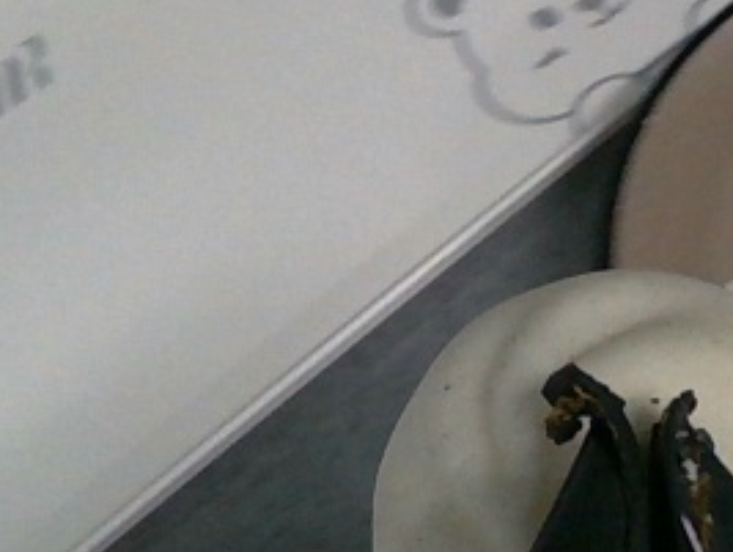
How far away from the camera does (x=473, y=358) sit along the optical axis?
120mm

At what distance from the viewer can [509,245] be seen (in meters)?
0.337

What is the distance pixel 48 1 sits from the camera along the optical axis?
463 mm

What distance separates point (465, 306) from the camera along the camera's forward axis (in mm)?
329

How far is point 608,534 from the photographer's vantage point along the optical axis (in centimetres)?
8.0

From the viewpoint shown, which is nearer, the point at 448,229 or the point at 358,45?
the point at 448,229

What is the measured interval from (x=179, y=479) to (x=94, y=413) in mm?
41

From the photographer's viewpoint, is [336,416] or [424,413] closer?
[424,413]

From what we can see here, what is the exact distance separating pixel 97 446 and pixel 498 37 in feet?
0.624

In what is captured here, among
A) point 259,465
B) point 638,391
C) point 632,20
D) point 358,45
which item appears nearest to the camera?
point 638,391

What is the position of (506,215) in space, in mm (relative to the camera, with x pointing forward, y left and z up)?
(341, -44, 19)

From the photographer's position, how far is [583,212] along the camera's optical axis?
0.336 meters

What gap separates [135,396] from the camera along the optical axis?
343 millimetres

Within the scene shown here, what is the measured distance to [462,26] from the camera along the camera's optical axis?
39.4 cm

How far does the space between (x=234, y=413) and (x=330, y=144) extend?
102mm

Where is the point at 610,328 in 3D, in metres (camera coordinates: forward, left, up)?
(0.116, -0.026, -0.006)

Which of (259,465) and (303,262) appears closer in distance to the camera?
(259,465)

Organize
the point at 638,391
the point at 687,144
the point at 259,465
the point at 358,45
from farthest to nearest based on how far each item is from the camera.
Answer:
the point at 358,45, the point at 259,465, the point at 687,144, the point at 638,391

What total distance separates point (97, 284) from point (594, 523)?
0.309 meters

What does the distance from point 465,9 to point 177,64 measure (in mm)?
111

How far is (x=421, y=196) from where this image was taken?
1.167 feet

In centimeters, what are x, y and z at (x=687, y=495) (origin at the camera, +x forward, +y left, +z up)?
(8.4, -2.5, -1.7)
